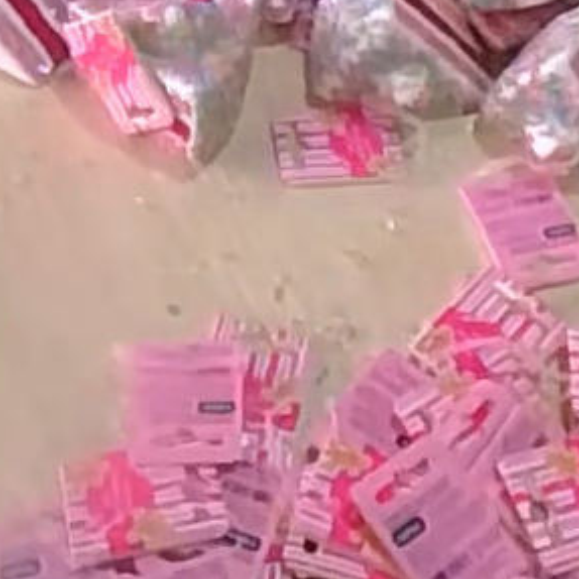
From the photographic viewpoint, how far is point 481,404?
0.51 metres

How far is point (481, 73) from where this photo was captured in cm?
62.8

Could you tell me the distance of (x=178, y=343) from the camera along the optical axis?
20.67 inches

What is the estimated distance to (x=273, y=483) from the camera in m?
0.49

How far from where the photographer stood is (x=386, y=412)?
513mm

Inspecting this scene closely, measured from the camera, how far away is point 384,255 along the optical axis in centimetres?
56.9

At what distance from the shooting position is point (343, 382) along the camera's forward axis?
52.5 centimetres

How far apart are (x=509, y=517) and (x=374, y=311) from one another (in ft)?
0.36

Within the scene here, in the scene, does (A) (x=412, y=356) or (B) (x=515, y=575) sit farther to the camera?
(A) (x=412, y=356)

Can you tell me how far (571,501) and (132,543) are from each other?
0.565ft

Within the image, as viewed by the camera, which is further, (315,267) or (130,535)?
(315,267)

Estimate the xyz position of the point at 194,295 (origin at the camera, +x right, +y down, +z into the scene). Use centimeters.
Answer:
(-4.3, 0.3, 55.3)

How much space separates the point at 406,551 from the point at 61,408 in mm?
153

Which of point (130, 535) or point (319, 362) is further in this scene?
point (319, 362)

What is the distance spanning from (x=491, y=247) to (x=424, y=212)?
35 mm

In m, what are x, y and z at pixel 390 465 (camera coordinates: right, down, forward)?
(0.039, 0.069, 0.491)

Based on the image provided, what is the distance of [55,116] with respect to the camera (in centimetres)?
60.8

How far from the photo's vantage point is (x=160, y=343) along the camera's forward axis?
1.725ft

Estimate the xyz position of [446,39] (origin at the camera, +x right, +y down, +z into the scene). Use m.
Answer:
(0.079, -0.125, 0.608)

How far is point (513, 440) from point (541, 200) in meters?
0.14

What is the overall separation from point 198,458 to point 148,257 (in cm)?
11.2
